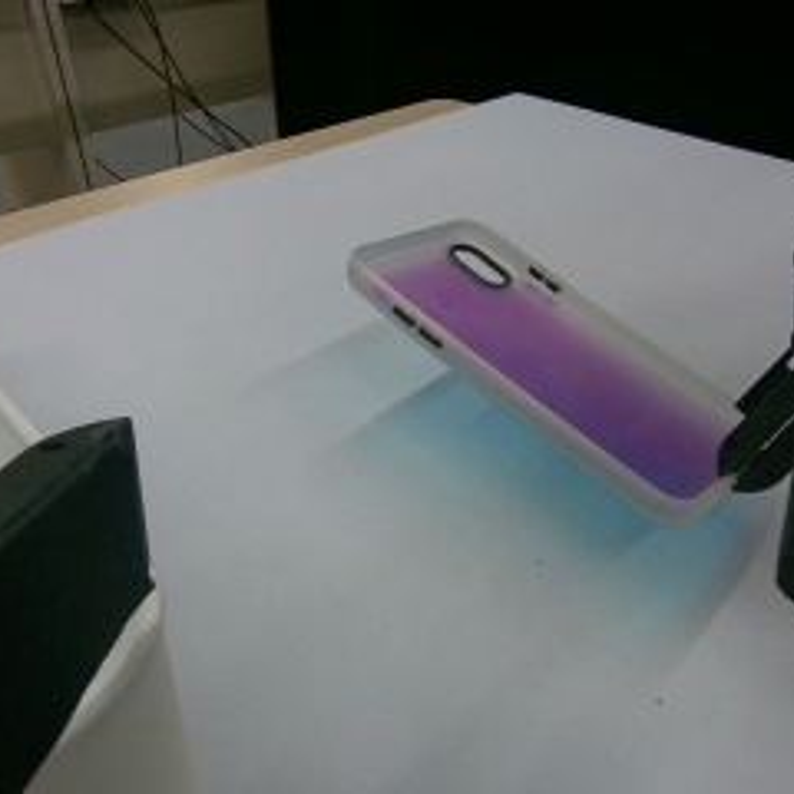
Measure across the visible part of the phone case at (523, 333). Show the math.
True size ≈ 14.7 cm
Edges: (396, 238), (730, 487)
Size in the image = √((730 − 396)² + (487 − 238)²) = 417 px
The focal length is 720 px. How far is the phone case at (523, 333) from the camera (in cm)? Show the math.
Distance = focal length × true size / size in the image = 720 × 14.7 / 417 = 25.4 cm
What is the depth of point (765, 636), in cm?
20.8
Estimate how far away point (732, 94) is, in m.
0.979
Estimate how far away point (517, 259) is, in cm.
29.1
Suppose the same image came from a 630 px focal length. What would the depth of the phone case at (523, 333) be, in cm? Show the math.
Distance = focal length × true size / size in the image = 630 × 14.7 / 417 = 22.2 cm
